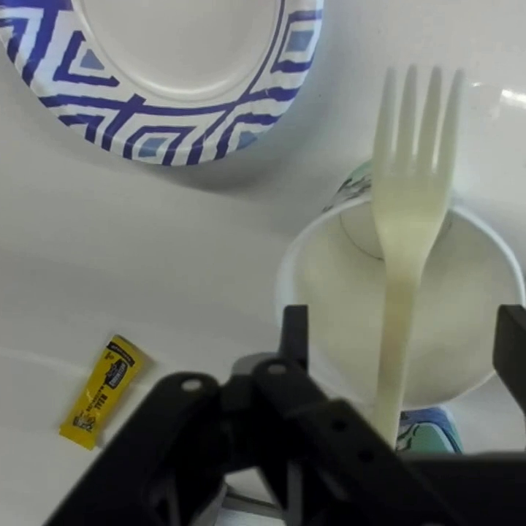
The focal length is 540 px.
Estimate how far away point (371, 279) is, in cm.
28.0
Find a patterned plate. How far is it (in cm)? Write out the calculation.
Position in the image: (150, 120)
Endpoints: (25, 83), (304, 83)
Span in pixels = 304 - 25 = 279 px
Actual span ~ 12.9 cm
Distance = focal length * actual span / span in pixels = 540 * 12.9 / 279 = 25.0 cm
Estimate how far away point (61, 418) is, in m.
0.402
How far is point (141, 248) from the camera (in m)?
0.324
